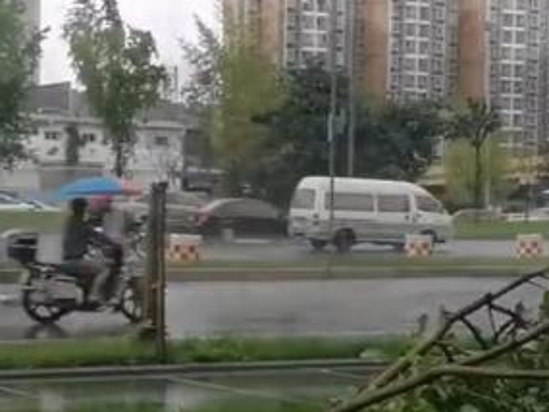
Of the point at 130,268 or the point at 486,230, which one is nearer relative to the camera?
the point at 130,268

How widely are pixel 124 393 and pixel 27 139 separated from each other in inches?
366

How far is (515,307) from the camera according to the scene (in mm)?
8201

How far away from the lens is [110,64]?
2146 cm

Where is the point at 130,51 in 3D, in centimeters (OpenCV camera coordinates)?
(-204, -219, 2178)

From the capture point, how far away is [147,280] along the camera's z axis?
14.5 meters

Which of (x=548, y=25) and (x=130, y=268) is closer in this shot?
(x=130, y=268)

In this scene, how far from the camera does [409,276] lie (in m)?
23.6

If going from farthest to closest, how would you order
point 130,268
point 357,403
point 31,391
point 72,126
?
point 72,126, point 130,268, point 31,391, point 357,403

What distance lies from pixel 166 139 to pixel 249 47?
231 centimetres

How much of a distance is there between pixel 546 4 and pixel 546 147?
2773 mm

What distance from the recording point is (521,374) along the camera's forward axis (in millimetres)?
6180

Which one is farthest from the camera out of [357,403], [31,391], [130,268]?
[130,268]

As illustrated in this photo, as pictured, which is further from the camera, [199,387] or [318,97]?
[318,97]

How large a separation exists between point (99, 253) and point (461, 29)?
8.94 metres

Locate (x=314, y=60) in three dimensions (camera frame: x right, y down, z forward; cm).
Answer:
(61, -218, 2311)

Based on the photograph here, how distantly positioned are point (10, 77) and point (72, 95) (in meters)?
1.08

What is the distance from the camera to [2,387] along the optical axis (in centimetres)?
1236

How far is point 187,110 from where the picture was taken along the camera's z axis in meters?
22.2

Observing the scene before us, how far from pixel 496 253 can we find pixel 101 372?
10810 millimetres

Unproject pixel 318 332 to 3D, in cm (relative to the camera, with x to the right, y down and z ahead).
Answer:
(50, 143, 1745)

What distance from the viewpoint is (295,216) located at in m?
22.7

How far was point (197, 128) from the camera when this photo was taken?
22163 mm
